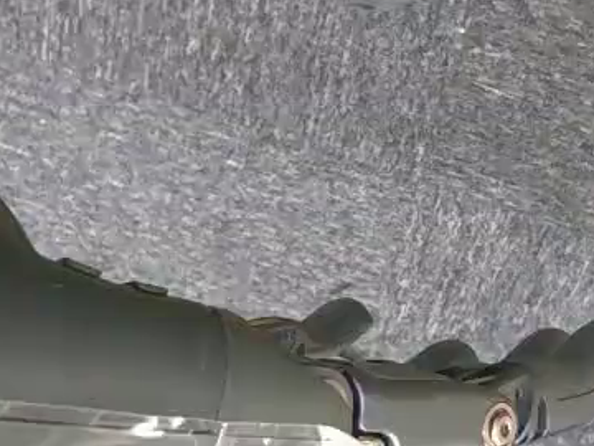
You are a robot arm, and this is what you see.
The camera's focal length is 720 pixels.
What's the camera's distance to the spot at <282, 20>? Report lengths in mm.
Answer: about 748 millimeters
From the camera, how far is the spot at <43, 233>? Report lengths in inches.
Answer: about 40.0 inches
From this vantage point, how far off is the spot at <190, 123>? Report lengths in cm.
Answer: about 85.2 centimeters
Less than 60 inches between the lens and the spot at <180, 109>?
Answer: yes
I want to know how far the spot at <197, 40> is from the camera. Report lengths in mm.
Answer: about 793 millimeters
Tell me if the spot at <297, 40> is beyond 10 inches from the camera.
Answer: yes
